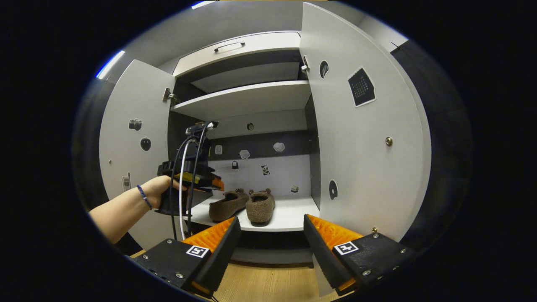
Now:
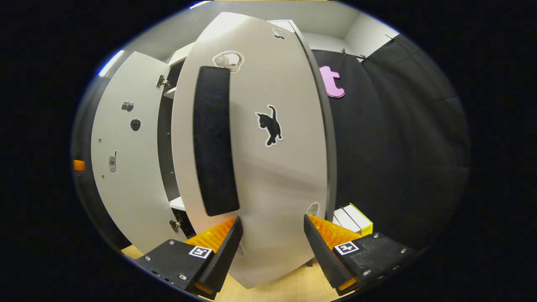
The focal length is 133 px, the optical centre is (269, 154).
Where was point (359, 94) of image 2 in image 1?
hidden
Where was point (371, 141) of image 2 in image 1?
hidden
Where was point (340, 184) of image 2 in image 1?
hidden
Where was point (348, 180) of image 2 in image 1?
hidden
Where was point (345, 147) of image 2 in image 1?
hidden
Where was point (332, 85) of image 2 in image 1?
hidden
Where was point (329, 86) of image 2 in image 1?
hidden
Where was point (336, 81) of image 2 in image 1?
hidden
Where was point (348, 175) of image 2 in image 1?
hidden
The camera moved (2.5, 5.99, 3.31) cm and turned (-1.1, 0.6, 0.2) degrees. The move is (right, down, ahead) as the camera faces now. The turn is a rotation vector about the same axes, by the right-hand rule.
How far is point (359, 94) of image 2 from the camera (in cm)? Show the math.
Match in image 1: hidden, so can't triangulate
Depth ≈ 54.7 cm
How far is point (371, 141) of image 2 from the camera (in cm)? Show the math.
Match in image 1: hidden, so can't triangulate
Depth ≈ 53.9 cm
